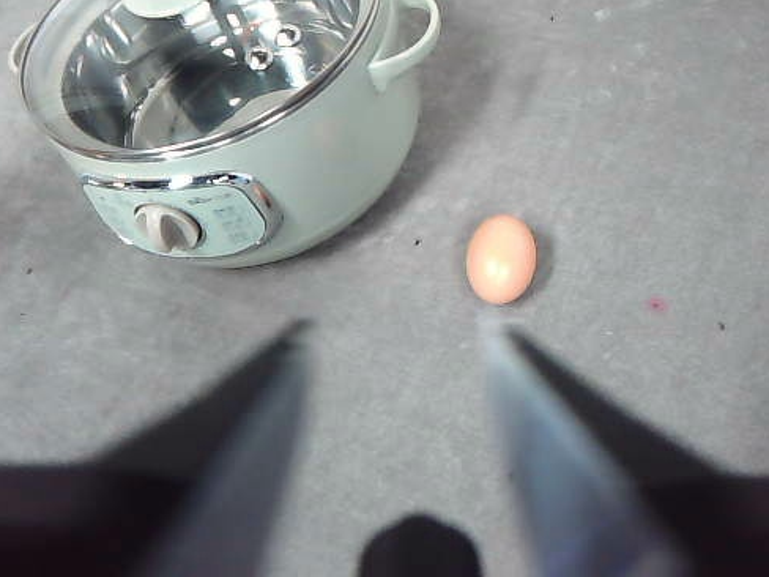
> Figure out whether the egg lies left or right of the hand.
right
> how far ahead along the gripper direction is the pot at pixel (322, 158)
[inches] No need to be exact. Leave out the unit.
11
> How far do I need to slide sideways to line up with the pot? [inches] No need to be exact. Leave out the unit. Positive means right.
-2
